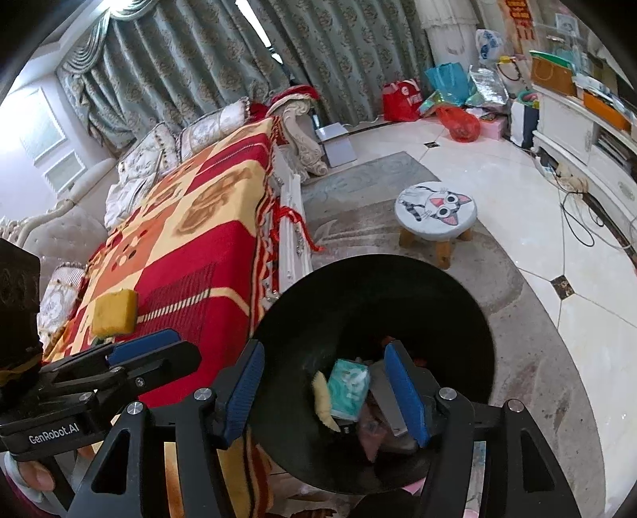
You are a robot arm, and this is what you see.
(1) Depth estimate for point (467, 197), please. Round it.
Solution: Roughly 25 inches
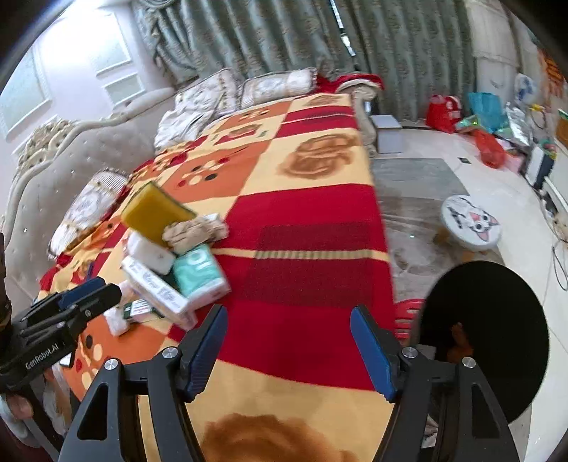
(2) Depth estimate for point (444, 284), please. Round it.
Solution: Roughly 8 inches
